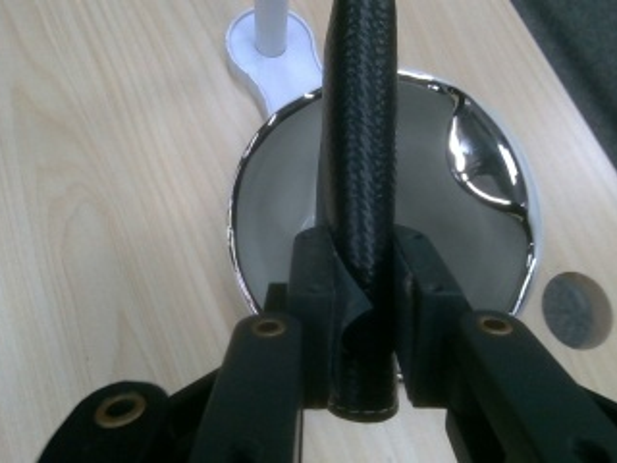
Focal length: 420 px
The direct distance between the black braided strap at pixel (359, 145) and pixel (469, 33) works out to twenty-six centimetres.
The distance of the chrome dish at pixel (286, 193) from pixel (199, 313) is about ten centimetres.
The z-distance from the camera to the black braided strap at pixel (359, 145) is ten centimetres.
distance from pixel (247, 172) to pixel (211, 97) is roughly twelve centimetres
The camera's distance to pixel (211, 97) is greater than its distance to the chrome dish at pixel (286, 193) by nine centimetres.
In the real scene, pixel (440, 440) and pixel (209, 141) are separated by twenty-two centimetres, point to point.
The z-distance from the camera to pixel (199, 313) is twenty-three centimetres.
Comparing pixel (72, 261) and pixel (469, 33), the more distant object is pixel (469, 33).
